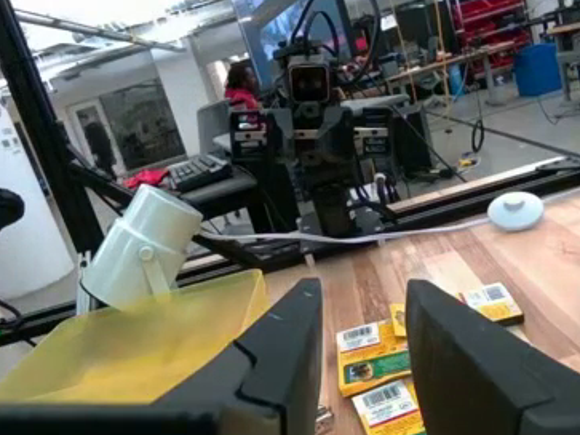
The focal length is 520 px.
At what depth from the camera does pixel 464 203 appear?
75.8 centimetres

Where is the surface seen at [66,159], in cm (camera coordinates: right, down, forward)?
(-31.7, -8.3, 74.8)

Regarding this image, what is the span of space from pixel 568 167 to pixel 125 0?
4839 mm

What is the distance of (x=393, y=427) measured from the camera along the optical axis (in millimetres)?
366

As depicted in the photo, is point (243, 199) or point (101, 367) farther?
point (243, 199)

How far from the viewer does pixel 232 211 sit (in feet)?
4.080

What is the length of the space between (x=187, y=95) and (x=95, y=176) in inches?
179.43

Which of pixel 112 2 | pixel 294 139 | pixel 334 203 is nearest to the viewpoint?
pixel 294 139

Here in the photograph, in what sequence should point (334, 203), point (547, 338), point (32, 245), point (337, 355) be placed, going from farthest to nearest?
point (32, 245) > point (334, 203) > point (337, 355) > point (547, 338)

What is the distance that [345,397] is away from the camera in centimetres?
42.2

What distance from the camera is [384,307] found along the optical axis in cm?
55.1

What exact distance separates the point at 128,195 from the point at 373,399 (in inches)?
19.26

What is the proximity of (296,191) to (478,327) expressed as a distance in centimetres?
69.7

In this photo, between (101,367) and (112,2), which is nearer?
(101,367)

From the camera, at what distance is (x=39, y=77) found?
736mm

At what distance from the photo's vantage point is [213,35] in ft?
16.451

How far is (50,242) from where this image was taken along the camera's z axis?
4361 mm

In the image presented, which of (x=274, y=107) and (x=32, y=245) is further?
(x=32, y=245)

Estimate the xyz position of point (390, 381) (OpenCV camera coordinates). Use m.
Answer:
(0.083, 0.134, 0.421)

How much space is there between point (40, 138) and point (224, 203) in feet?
1.715

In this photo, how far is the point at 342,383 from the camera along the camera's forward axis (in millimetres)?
433

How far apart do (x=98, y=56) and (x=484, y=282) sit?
198.68 inches

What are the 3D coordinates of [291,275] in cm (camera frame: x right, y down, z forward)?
(0.3, 8.0, 71.5)
